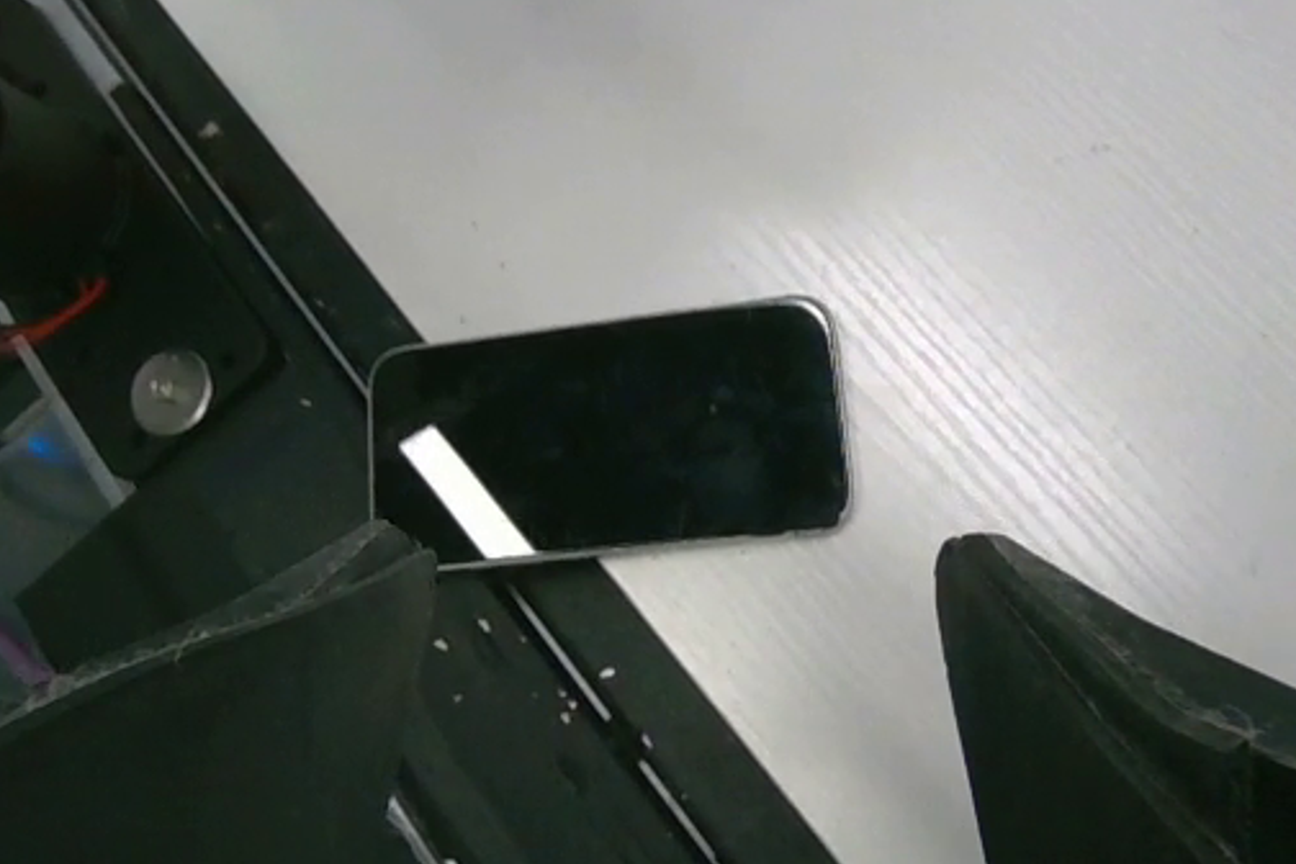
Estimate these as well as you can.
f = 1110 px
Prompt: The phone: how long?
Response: approx. 5.9 inches

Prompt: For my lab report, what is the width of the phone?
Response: approx. 2.7 inches

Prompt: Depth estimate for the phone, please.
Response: approx. 13.2 inches

